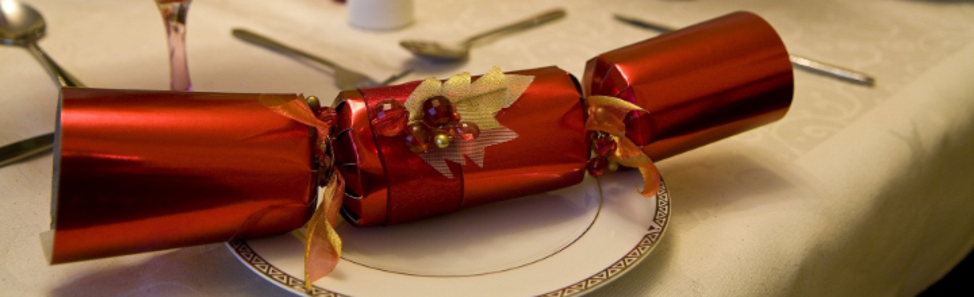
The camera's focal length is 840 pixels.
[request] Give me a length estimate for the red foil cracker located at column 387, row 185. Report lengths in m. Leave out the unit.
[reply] 0.273
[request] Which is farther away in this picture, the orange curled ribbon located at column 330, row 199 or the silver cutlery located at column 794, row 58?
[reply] silver cutlery
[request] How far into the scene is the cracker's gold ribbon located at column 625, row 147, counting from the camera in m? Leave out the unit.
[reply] 0.346
